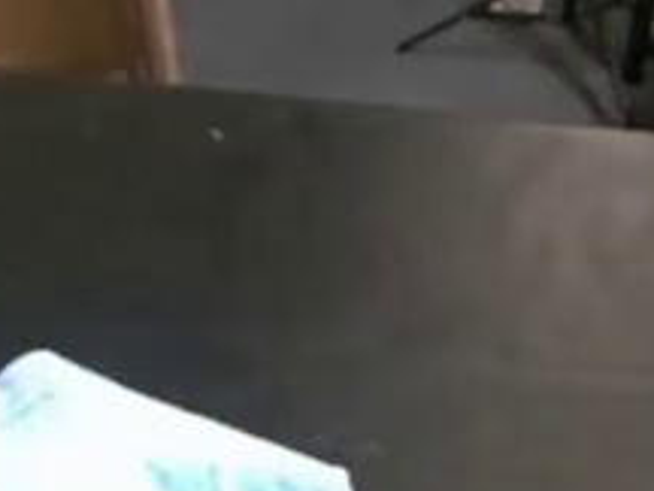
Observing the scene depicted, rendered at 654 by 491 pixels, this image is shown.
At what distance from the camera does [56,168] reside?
1.188 ft

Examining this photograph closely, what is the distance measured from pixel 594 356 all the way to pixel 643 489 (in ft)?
0.157

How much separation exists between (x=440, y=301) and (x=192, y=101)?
5.95 inches

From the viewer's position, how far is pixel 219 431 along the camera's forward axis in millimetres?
243

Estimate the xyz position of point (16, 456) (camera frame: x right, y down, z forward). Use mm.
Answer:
(-76, 52, 242)

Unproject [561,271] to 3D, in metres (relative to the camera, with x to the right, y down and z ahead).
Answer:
(0.073, 0.008, 0.310)

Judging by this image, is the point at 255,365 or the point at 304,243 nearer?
the point at 255,365

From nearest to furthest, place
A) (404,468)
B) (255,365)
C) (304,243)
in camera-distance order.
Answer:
(404,468) → (255,365) → (304,243)

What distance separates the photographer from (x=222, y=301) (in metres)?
0.301

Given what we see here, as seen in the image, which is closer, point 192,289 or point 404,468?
point 404,468

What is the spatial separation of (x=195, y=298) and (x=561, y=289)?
0.111 m

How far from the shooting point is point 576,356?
0.278m

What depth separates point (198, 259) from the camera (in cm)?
31.8

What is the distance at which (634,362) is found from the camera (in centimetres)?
27.6

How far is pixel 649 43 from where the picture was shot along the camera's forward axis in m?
2.192

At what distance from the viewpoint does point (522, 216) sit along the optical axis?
13.10 inches

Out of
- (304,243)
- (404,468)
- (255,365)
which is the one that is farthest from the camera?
(304,243)

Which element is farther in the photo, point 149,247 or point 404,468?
point 149,247

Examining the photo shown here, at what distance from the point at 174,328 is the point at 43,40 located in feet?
5.765

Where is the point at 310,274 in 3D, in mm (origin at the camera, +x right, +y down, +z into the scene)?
(-5, 9, 311)

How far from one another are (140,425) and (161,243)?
9.2 centimetres

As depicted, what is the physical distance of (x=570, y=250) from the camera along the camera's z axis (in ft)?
1.045

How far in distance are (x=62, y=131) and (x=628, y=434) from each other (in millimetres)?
237
